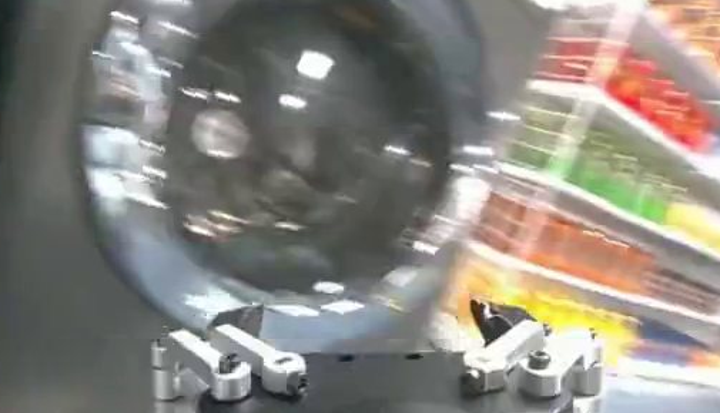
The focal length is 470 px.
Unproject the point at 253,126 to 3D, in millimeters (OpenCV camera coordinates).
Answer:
(-142, -107, 612)

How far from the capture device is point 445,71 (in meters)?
0.68

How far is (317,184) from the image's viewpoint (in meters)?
0.67

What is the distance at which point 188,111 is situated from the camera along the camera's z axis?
57.2cm

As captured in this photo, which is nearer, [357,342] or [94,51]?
[94,51]

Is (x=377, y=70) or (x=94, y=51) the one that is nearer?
(x=94, y=51)

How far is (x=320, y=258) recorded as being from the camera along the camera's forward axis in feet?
2.29

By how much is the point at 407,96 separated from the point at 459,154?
12.4 cm

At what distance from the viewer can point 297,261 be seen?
2.240 feet

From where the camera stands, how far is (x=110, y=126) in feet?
1.69

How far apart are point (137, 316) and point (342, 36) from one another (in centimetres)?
45.1

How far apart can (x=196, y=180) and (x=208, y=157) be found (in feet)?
0.11

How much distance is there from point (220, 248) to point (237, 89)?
0.21 m

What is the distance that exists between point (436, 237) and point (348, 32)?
33.7 cm

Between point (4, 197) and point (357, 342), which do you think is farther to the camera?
point (357, 342)

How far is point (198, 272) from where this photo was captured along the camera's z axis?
600 mm

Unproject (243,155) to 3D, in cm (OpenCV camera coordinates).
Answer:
(-15.6, -6.7, 61.4)

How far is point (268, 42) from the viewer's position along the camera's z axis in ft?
1.94

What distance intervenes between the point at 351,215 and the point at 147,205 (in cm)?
28.7

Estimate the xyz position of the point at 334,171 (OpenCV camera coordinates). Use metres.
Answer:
(-0.038, -0.051, 0.674)

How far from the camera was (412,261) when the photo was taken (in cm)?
73.2
